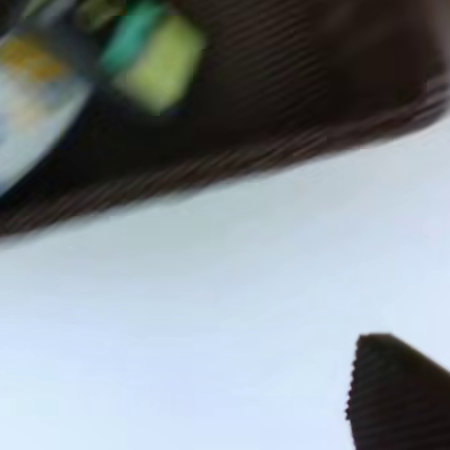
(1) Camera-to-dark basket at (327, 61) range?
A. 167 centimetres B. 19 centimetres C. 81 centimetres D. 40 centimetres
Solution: D
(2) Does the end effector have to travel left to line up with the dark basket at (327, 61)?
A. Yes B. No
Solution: B
